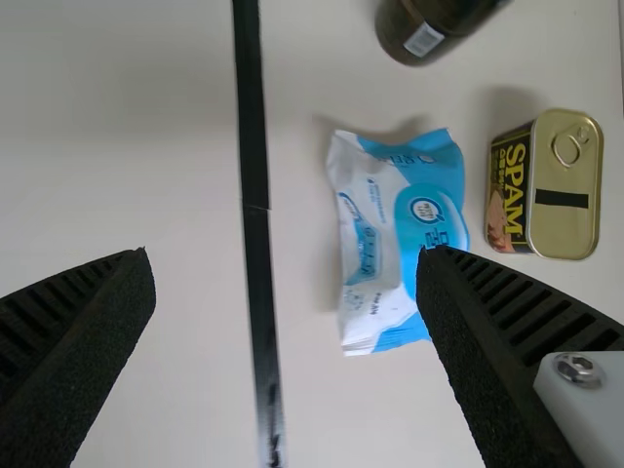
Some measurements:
Query: If you measured from the camera, would the SPAM can located at x=565, y=186 or the wipes pack located at x=394, y=240 be closer?
Result: the wipes pack
Query: Pick the farther one: pixel x=389, y=320 or pixel x=226, y=242.
Result: pixel x=226, y=242
Query: quick q: pixel x=44, y=223 farther from cam than pixel x=149, y=304? True or false?
Result: true
